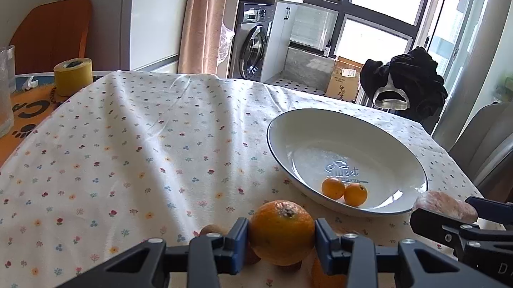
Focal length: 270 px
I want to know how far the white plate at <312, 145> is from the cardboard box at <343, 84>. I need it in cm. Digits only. 227.0
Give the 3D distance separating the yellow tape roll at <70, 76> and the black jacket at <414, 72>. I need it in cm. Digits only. 128.9
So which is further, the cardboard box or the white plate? cardboard box
